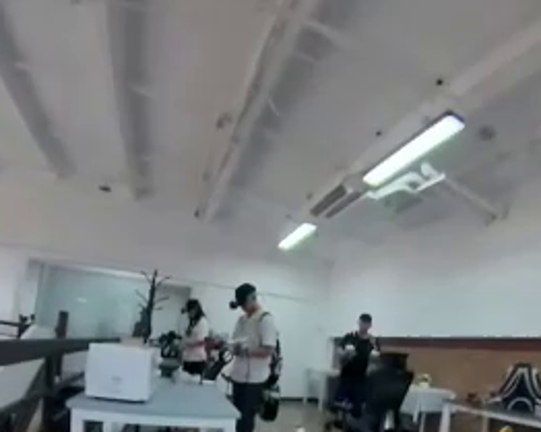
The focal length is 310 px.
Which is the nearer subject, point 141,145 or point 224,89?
point 224,89

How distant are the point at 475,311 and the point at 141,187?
5.265 meters

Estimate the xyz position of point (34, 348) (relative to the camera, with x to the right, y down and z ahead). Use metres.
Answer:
(-0.897, 0.420, 0.943)

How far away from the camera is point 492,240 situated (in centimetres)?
305.7

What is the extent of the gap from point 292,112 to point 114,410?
3.026m

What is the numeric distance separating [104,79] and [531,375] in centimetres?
481.9

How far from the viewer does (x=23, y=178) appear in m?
5.184

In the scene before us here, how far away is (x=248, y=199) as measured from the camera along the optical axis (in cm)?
514.2

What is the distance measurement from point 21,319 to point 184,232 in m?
3.347

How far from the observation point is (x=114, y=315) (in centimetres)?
519.4

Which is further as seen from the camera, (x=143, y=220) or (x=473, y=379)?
(x=143, y=220)

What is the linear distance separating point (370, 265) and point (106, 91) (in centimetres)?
433.4

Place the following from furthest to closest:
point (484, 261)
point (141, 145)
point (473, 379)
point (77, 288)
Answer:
point (77, 288)
point (141, 145)
point (484, 261)
point (473, 379)

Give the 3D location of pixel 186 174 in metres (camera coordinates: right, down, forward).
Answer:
(-1.246, -0.649, 4.841)

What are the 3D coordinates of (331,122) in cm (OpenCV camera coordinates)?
(61.1, -97.7, 333.1)

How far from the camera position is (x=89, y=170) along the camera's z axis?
5033 mm

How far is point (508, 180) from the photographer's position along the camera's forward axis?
3012 mm

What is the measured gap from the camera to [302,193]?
15.455ft

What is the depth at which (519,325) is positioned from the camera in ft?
7.891

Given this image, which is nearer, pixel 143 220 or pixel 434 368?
pixel 434 368

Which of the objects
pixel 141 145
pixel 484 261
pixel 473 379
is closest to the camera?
pixel 473 379

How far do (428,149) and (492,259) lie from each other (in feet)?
5.124

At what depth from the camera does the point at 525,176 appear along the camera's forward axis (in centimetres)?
286.1
